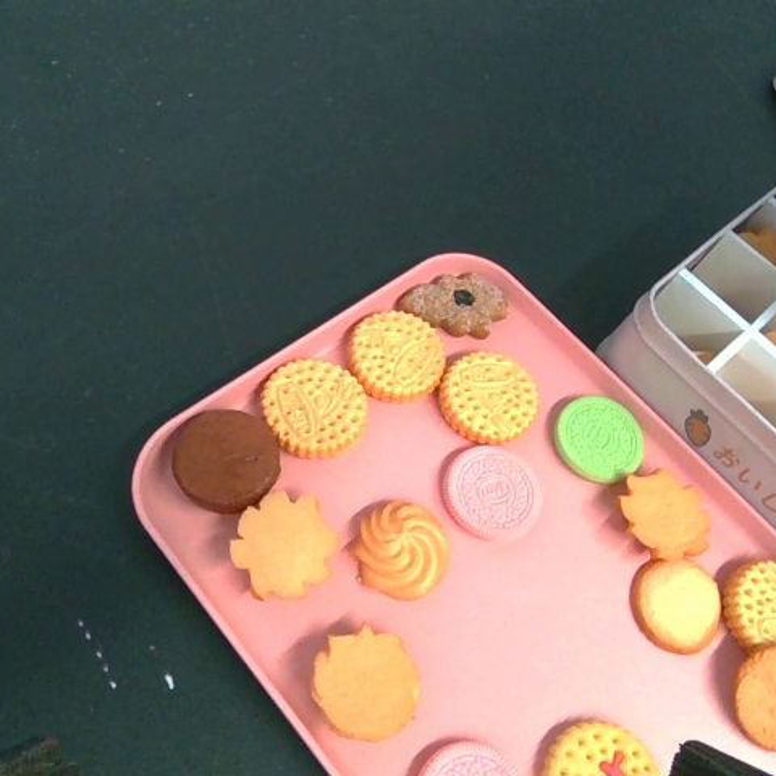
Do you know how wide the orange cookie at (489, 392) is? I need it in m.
About 0.05 metres.
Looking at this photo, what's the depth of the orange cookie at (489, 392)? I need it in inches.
About 13 inches.
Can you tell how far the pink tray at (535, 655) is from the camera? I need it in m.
About 0.29 metres.
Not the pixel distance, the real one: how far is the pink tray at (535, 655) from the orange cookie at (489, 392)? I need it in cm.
About 12 centimetres.
